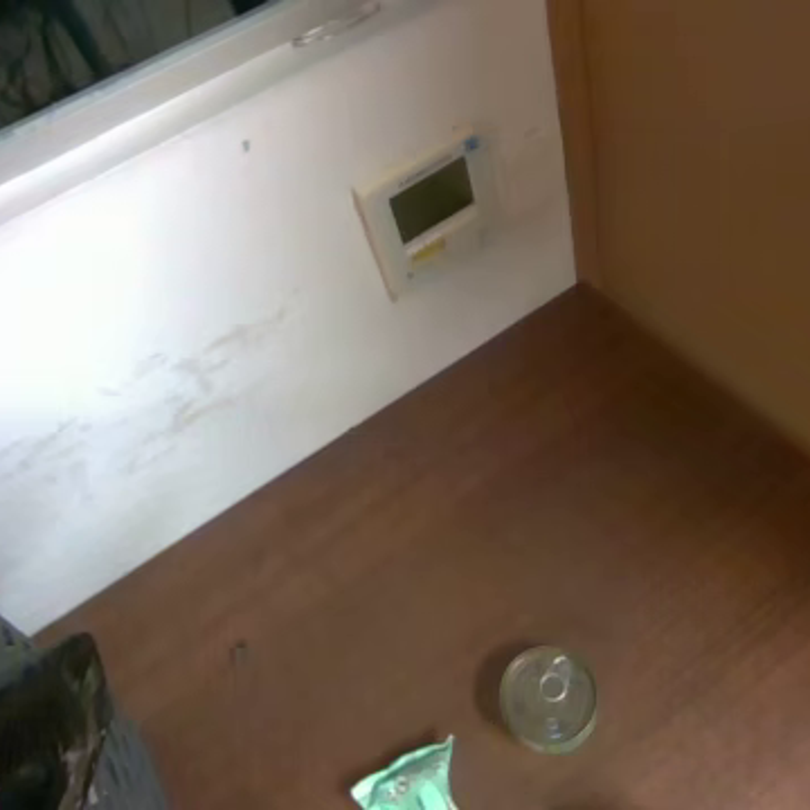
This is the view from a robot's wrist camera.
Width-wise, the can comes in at 7 centimeters.
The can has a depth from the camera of 56 centimeters.
